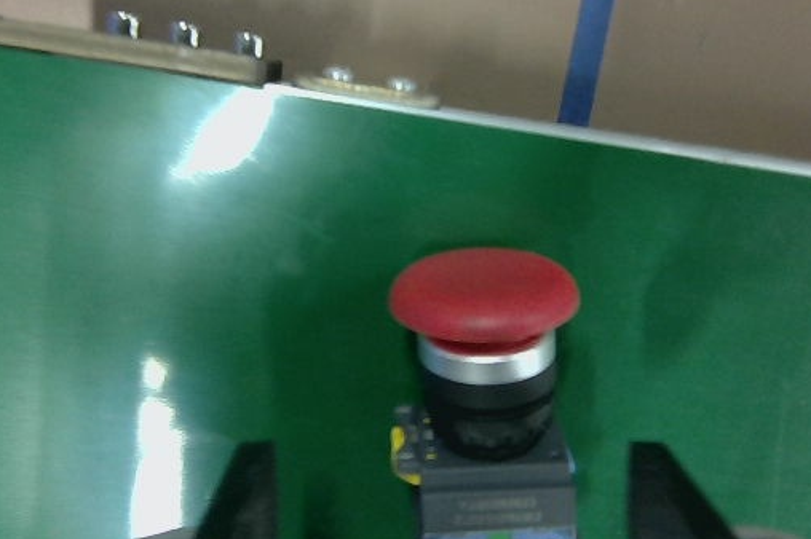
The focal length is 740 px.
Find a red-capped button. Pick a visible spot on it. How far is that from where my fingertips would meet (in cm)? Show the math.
Where the fingertips would meet: pixel (460, 470), depth ≈ 16.0 cm
Red-capped button: pixel (492, 299), depth ≈ 16.4 cm
Ahead = object depth - fingertip depth = 16.4 - 16.0 = 0.4 cm
Right of the fingertips ≈ 0.7 cm
Down from the fingertips ≈ -3.7 cm
Distance = √(ahead² + right² + down²) = √(0.4² + 0.7² + (-3.7)²) = 3.8 cm
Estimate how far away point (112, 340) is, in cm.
18.4
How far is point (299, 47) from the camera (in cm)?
23.3
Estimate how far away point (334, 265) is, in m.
0.18
